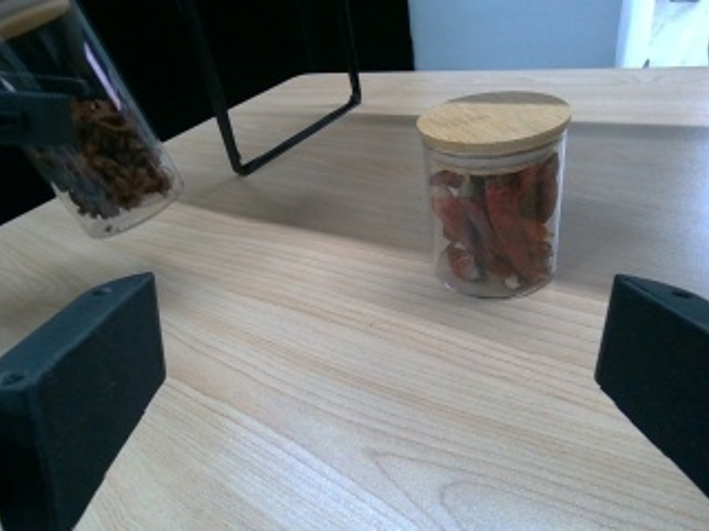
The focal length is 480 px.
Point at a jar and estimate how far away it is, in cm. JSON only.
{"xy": [490, 133], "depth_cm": 16.7}
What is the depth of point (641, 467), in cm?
13.3
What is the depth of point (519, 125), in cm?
17.0
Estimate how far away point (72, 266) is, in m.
0.30
